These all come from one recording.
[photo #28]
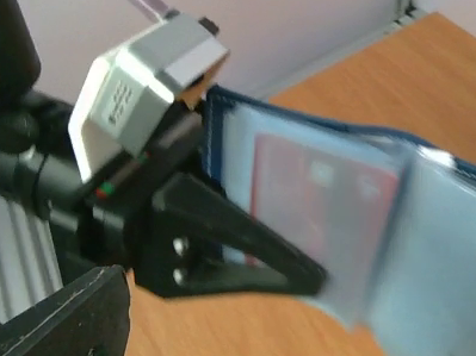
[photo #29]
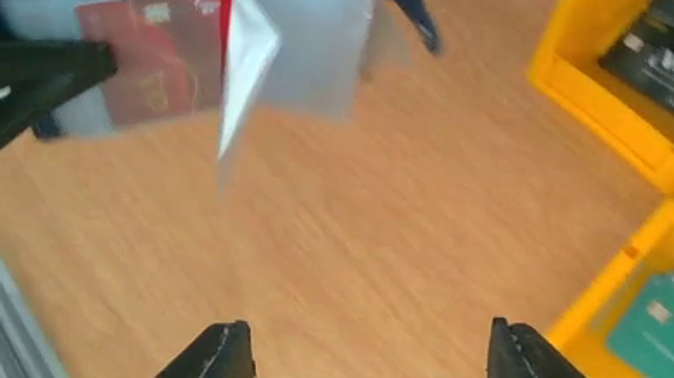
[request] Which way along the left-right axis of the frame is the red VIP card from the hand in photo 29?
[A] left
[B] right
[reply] [A]
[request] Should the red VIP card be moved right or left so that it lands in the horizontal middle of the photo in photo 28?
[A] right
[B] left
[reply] [B]
